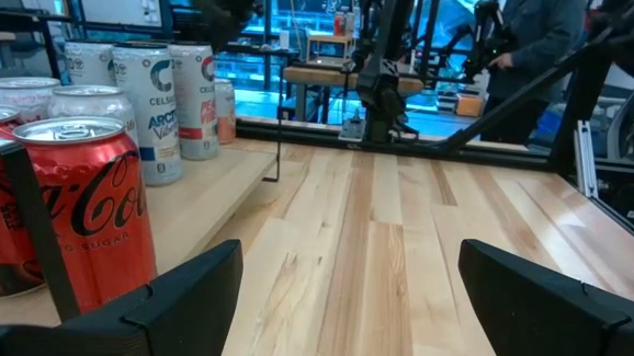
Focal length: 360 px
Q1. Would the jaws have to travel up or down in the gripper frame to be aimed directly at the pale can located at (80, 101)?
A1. For pointing at the pale can located at (80, 101), the required vertical shift in the gripper frame is up.

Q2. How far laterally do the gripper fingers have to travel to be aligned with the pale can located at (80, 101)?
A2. Roughly 8.2 in to the left for the pale can located at (80, 101).

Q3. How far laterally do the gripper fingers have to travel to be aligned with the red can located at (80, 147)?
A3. Roughly 5.6 in to the left for the red can located at (80, 147).

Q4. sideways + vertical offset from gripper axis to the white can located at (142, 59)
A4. The in-plane displacement from the gripper axis to the white can located at (142, 59) amounts to 7.6 in to the left and 2.4 in up.

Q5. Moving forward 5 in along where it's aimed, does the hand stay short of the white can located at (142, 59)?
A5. yep

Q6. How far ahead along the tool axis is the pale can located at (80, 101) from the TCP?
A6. That'd be 8.0 in.

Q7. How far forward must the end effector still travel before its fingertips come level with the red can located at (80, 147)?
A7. About 3.8 in along the axis.

